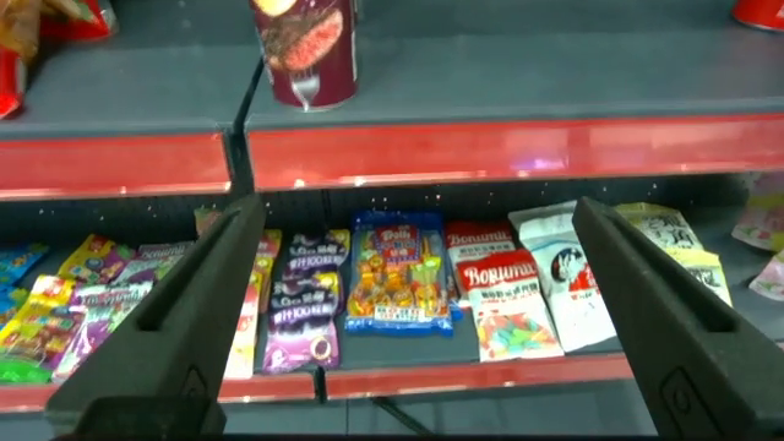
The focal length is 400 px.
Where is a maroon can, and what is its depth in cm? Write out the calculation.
Position in the image: (306, 26)
Edges: (265, 56), (354, 53)
Size in the image = √((354 − 265)² + (56 − 53)²) = 89 px
True size ≈ 5.9 cm
Depth = focal length × true size / size in the image = 400 × 5.9 / 89 = 26.5 cm
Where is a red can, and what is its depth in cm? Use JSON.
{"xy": [763, 18], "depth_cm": 37.1}
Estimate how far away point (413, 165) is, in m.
0.28
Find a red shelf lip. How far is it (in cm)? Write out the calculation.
Position in the image: (423, 153)
Edges: (515, 122), (517, 177)
Size in the image = √((517 − 515)² + (177 − 122)²) = 55 px
True size ≈ 3.8 cm
Depth = focal length × true size / size in the image = 400 × 3.8 / 55 = 27.6 cm
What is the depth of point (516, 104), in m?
0.28
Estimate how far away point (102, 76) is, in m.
0.33
